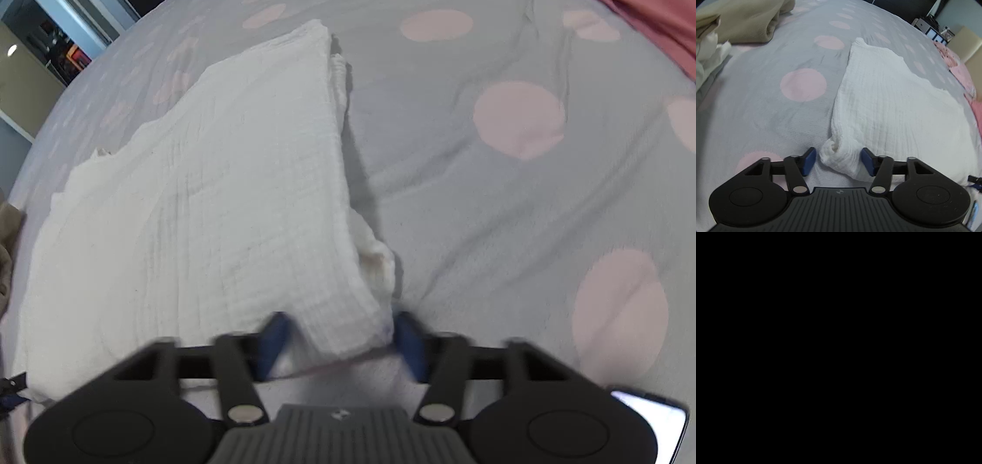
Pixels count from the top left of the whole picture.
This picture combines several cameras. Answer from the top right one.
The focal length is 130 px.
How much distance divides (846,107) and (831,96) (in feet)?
0.090

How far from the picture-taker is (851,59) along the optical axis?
251 millimetres

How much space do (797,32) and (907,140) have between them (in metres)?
0.314

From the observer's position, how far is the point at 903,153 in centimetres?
17.0

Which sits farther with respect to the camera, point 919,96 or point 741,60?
point 919,96

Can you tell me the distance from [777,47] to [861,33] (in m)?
0.285

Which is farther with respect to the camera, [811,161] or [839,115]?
[839,115]

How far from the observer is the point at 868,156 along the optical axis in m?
0.116

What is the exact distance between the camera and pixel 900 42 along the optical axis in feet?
1.516

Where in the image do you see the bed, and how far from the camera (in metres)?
(767, 116), 0.146 metres

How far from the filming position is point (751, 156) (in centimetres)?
12.0

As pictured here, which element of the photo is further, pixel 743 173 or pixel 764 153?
pixel 764 153

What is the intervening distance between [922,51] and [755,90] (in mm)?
720

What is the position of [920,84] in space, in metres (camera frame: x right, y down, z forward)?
(0.217, -0.093, 0.308)

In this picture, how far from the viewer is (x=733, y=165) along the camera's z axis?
107mm

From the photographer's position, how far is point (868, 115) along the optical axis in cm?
18.9

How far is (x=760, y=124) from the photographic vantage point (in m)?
0.139

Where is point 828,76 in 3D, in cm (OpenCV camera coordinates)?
(-1.9, -6.8, 20.8)
